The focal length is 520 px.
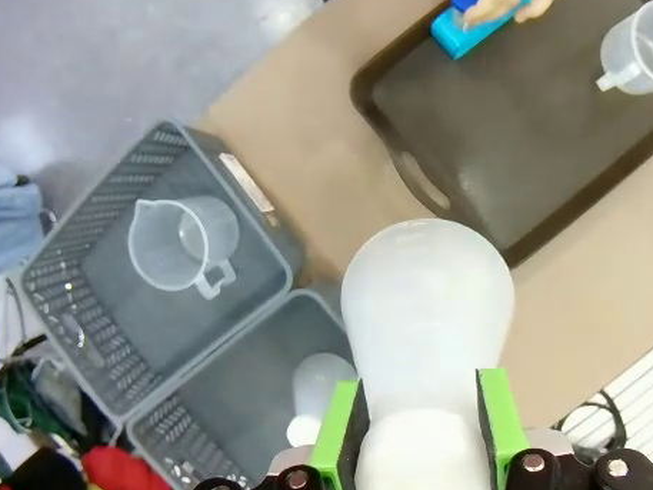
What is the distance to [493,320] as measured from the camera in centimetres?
18.7

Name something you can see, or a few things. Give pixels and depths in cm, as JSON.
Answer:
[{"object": "conical flask", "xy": [429, 326], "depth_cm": 17.1}]

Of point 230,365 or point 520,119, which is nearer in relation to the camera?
point 520,119

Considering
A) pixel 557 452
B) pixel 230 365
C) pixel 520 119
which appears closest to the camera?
pixel 557 452

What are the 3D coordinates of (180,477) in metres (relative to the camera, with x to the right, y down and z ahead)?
(-0.189, 0.289, 0.593)

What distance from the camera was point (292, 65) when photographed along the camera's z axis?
0.599m

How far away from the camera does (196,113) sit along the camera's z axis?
61.40 inches

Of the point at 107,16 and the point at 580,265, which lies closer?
the point at 580,265

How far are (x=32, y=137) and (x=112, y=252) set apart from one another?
4.406ft

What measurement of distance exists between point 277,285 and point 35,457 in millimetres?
1346

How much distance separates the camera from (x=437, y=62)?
1.855 feet

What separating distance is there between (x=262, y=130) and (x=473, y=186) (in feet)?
0.854

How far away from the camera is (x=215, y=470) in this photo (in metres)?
0.650

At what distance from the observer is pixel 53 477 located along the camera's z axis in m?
1.366

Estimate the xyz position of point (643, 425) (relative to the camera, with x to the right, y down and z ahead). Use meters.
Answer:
(0.530, 0.304, 0.724)

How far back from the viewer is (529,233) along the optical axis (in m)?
0.578

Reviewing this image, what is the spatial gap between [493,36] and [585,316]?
36.0 cm

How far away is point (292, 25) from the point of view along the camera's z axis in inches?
57.58
